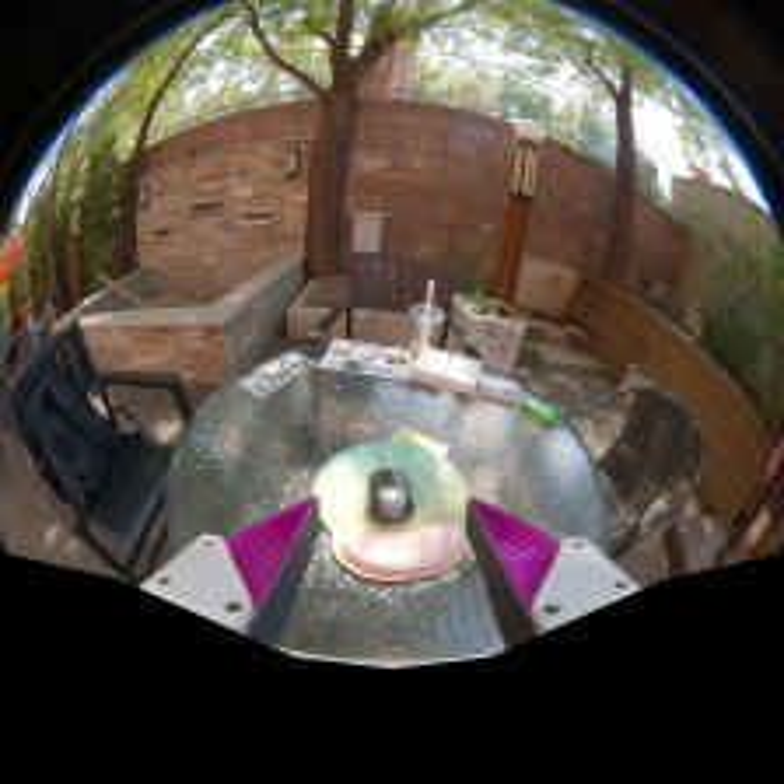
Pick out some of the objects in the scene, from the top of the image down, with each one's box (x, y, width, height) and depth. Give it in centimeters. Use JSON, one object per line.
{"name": "lamp post", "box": [490, 119, 56, 189], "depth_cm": 199.0}
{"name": "black patio chair", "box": [308, 256, 150, 90], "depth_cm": 135.5}
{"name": "clear cup with straw", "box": [410, 280, 34, 77], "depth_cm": 73.5}
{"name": "stone planter", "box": [452, 294, 73, 80], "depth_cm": 191.4}
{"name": "sticker sheet", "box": [318, 340, 95, 42], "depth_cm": 73.6}
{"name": "green marker", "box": [522, 396, 38, 28], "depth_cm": 64.4}
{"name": "yellow sticky note", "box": [392, 427, 56, 31], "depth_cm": 54.3}
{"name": "round mouse pad", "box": [315, 441, 154, 98], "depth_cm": 44.0}
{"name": "computer mouse", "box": [368, 469, 45, 53], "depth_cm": 39.0}

